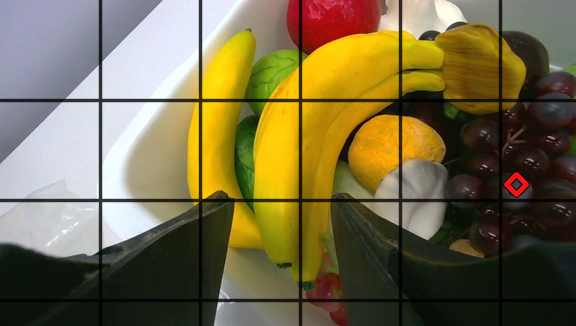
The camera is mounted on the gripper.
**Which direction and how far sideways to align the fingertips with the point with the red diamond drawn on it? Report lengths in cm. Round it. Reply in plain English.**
The lateral shift required before the jaws line up with the point with the red diamond drawn on it is 12 cm to the right.

